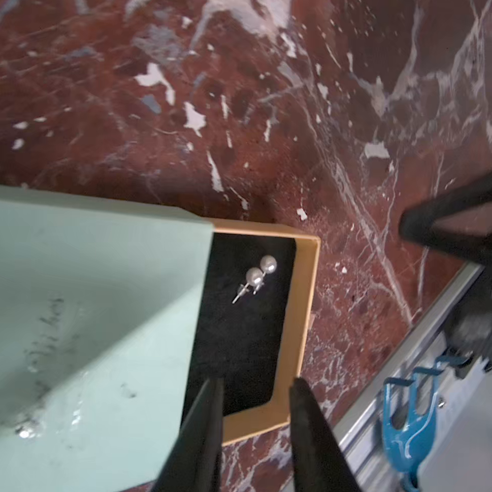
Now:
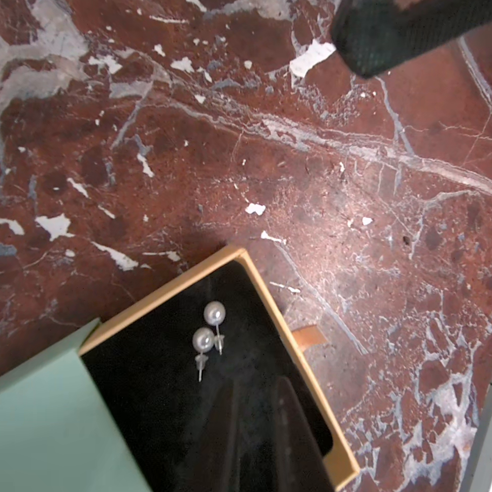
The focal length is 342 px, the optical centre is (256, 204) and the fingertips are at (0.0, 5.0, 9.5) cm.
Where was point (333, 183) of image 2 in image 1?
[343, 233]
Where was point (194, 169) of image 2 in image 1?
[289, 159]
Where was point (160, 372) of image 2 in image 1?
[216, 279]
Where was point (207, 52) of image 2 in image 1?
[338, 95]
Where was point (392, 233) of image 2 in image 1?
[350, 288]
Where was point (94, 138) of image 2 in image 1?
[253, 84]
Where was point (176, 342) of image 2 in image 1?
[235, 265]
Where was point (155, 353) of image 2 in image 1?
[223, 263]
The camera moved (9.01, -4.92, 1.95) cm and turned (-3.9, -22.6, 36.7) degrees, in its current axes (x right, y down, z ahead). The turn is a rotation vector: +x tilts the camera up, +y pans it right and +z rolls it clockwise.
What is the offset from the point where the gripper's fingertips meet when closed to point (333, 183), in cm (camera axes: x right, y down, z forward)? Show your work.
Same point in image 1: (343, 233)
Lens distortion: small
Corrected for the turn = (343, 233) rotated by (3.9, 22.6, -36.7) degrees = (494, 96)
Disparity in x = 494 - 333 = 161 px
Pixels from centre = 494 - 256 = 238 px
Depth = (focal length * move right - pixels from centre * move ahead) / disparity = (342 * 9.01 - 238 * 1.95) / 161 = (3081.42 - 464.1) / 161 = 2617.32 / 161 = 16.3 cm
Right of the camera = (x - centre x) * depth / focal length = (333 - 256) * 16.3 / 342 = 3.7 cm
Down from the camera = (y - centre y) * depth / focal length = (183 - 204) * 16.3 / 342 = -1.0 cm
From the fingertips = (right, down, depth) - fingertips = (3.7, -1.0, 16.3) - (0.0, 5.0, 9.5) = (3.7, -6.0, 6.8) cm
Would the fingertips close on that exact spot? no
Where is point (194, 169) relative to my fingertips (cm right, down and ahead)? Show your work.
Same point in image 1: (289, 159)
Lens distortion: small
Corrected for the turn = (289, 159) rotated by (3.9, 22.6, -36.7) degrees = (382, 73)
Disparity in x = 382 - 194 = 188 px
Pixels from centre = 382 - 256 = 126 px
Depth = (focal length * move right - pixels from centre * move ahead) / disparity = (342 * 9.01 - 126 * 1.95) / 188 = (3081.42 - 245.7) / 188 = 2835.72 / 188 = 15.1 cm
Right of the camera ≈ -2.7 cm
Down from the camera ≈ -1.4 cm
From the fingertips = (right, down, depth) - fingertips = (-2.7, -1.4, 15.1) - (0.0, 5.0, 9.5) = (-2.7, -6.4, 5.6) cm
Would the fingertips close on that exact spot? no
